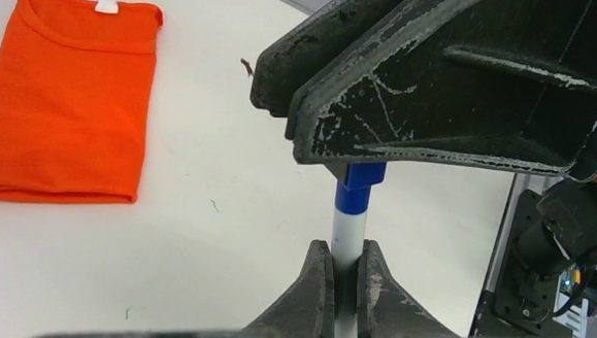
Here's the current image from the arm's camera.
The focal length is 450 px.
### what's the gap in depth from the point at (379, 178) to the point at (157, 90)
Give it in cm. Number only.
45.9

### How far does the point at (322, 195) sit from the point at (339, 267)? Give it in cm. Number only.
40.6

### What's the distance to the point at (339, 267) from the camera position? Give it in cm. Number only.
11.7

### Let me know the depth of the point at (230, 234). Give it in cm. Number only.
47.6

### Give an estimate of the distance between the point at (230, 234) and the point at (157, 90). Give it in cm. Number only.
21.4

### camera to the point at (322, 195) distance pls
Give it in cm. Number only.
52.3

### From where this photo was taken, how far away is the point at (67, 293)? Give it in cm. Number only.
41.8

